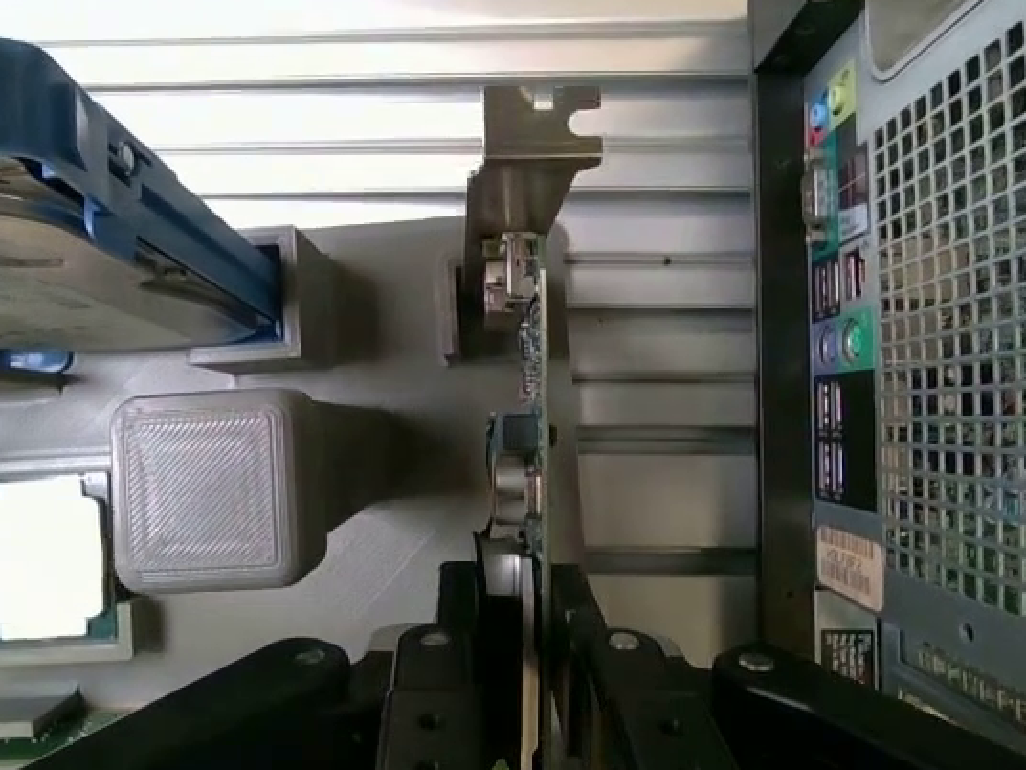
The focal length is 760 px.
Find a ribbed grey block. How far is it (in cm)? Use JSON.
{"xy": [207, 487], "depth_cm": 10.8}
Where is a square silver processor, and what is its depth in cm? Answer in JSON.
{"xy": [37, 556], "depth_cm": 23.9}
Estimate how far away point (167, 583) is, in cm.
10.8
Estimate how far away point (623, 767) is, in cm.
8.0
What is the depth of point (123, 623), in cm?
23.8
